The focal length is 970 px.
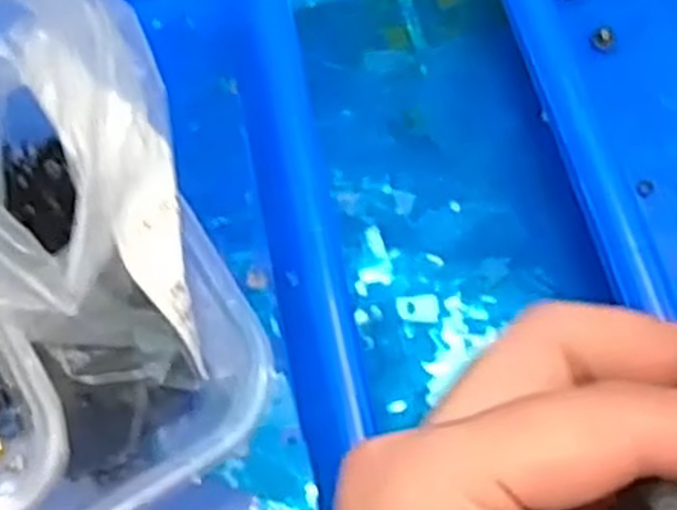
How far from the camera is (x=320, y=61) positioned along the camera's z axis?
0.323 m

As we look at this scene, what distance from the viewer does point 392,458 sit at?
17.4cm

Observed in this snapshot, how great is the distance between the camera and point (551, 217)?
29.9cm

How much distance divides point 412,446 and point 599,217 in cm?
12.4

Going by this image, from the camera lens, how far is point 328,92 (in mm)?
320

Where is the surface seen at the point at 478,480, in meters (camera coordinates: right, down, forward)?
(0.023, 0.038, 0.168)

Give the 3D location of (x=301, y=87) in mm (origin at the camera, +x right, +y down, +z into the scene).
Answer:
(-11, -51, 294)

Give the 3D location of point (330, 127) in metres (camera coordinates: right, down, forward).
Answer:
(-0.003, -0.042, 0.314)

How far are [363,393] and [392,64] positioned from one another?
0.388ft

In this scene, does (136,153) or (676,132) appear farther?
(676,132)

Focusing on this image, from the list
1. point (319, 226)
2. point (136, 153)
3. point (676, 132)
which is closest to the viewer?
point (136, 153)

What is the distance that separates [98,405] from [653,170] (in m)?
0.178

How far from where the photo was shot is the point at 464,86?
0.320 m

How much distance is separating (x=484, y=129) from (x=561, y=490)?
0.540 ft

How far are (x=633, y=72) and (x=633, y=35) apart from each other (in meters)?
0.014

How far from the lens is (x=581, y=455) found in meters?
0.169

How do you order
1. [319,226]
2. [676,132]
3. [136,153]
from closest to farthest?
[136,153] < [319,226] < [676,132]

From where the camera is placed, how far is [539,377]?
0.651ft

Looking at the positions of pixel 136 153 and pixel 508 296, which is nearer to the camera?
pixel 136 153

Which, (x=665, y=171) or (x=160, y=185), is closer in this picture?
(x=160, y=185)

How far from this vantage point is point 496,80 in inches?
12.58

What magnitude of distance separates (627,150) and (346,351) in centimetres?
11.1

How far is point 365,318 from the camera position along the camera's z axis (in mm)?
288
